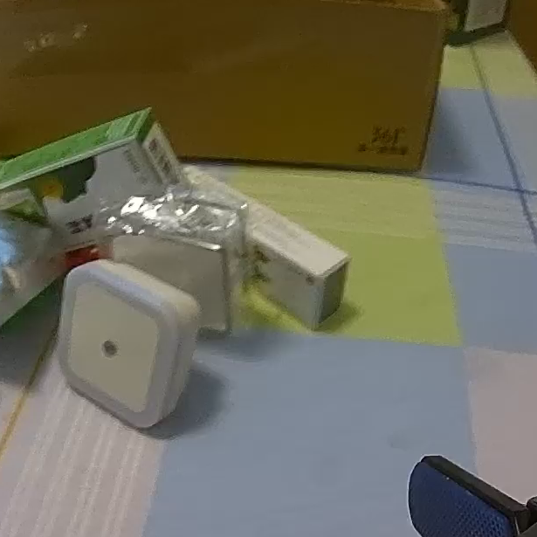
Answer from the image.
To move the green carton at (85,172) toward the frame edge it is already nearest, should the wrist yaw left or right?
[a] right
[b] left
[a]
From the viewpoint of someone looking back toward the camera, is the white square night light on their right or left?
[a] left
[b] right
[b]
